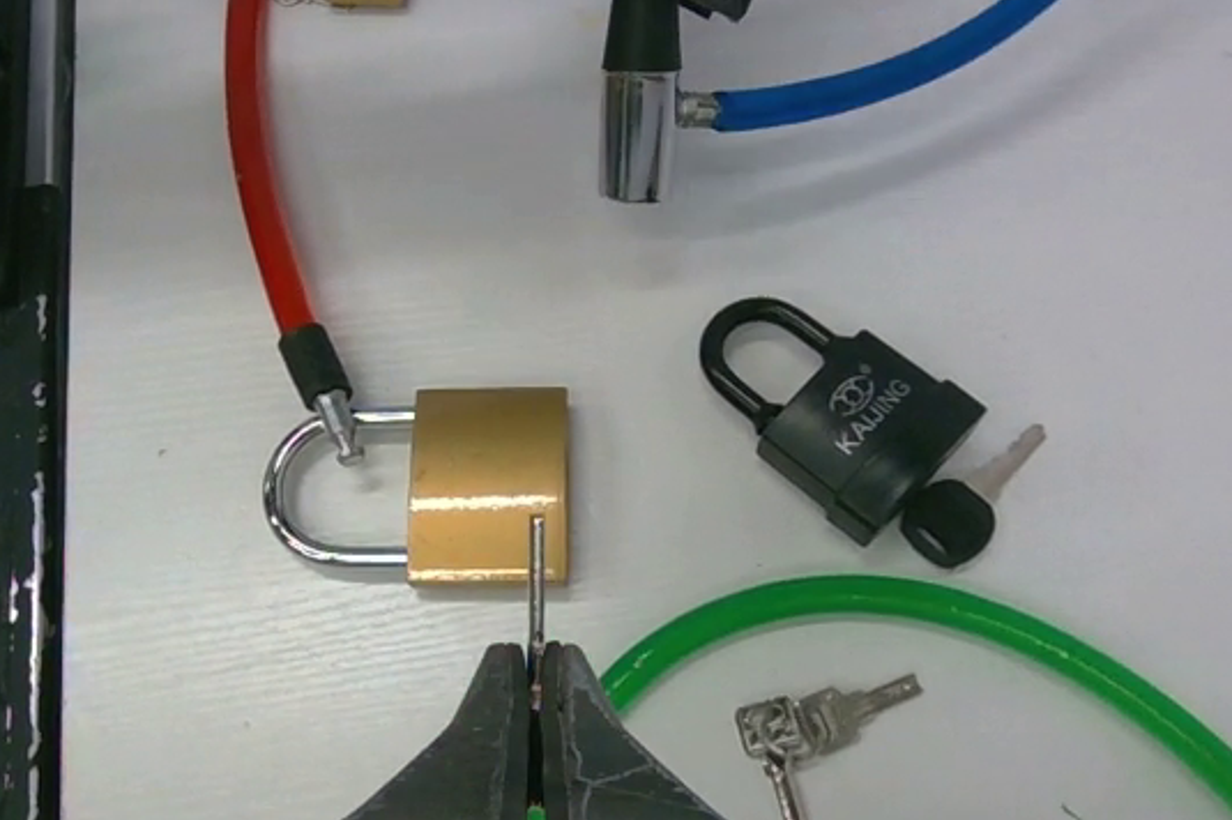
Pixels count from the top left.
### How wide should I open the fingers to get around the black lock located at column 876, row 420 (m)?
The estimated width of the black lock located at column 876, row 420 is 0.053 m.

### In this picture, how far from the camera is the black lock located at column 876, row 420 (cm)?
From where the picture was taken, the black lock located at column 876, row 420 is about 30.6 cm away.

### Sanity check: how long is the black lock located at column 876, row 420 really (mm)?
Tip to tip, the black lock located at column 876, row 420 measures about 88 mm.

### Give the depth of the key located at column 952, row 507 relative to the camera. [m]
The key located at column 952, row 507 has a depth from the camera of 0.317 m.

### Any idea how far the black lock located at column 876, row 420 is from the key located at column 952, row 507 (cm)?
Between the black lock located at column 876, row 420 and the key located at column 952, row 507, the distance is 4.0 cm.

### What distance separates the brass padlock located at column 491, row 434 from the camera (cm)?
The z-distance from the camera to the brass padlock located at column 491, row 434 is 31.9 cm.

